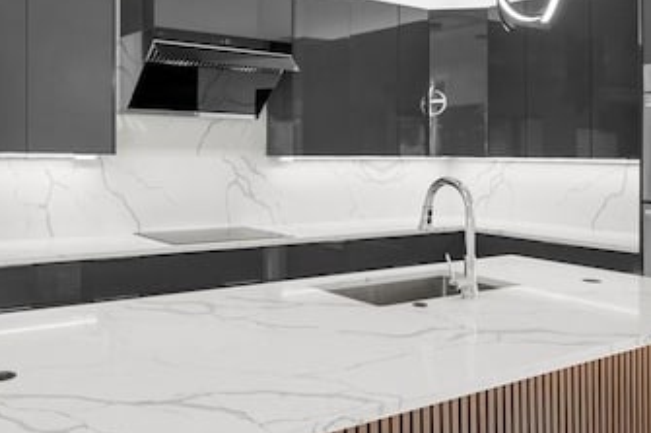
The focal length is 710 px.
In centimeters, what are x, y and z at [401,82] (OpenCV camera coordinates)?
(48, -87, 461)

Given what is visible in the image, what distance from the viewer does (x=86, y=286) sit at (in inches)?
123

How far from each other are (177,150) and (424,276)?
6.35 ft

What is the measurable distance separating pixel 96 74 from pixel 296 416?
2.57 metres

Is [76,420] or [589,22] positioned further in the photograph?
[589,22]

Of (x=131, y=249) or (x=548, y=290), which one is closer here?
(x=548, y=290)

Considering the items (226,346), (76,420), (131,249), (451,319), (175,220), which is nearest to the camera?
(76,420)

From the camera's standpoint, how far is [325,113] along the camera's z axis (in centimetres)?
427

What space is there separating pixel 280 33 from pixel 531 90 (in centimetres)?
166

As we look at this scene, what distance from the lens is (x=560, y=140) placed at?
4395 mm

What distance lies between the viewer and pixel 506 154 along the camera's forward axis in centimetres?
467

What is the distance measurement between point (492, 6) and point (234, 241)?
2.49 m

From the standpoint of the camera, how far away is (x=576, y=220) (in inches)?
190

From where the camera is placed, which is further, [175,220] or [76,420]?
[175,220]

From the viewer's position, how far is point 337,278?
248cm

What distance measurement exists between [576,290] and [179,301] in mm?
1269

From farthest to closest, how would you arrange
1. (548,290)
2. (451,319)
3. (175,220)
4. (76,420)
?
(175,220)
(548,290)
(451,319)
(76,420)

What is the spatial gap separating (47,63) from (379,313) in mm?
2113

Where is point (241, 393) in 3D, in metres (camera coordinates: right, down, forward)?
(-0.16, 0.33, 1.36)

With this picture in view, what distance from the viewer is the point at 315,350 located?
5.39 ft

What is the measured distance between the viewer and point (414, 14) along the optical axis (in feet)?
15.3

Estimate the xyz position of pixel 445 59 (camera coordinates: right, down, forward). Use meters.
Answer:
(0.78, -1.04, 4.74)

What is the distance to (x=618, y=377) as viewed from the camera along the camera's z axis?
2408mm
